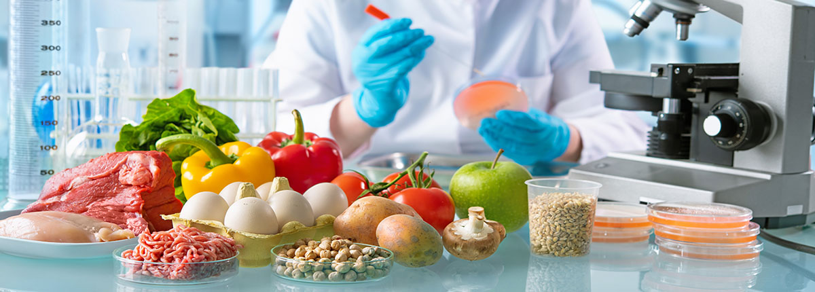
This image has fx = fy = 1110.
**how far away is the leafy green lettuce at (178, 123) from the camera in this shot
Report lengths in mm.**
I'd estimate 1151 millimetres.

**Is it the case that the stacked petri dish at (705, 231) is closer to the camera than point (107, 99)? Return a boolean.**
True

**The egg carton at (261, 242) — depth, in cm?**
That's 85.8 centimetres.

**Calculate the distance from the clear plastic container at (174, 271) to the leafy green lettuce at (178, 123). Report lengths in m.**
Around 0.363 metres, point to point.

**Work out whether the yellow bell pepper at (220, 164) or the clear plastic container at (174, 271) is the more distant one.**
the yellow bell pepper

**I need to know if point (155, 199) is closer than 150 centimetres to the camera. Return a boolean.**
True

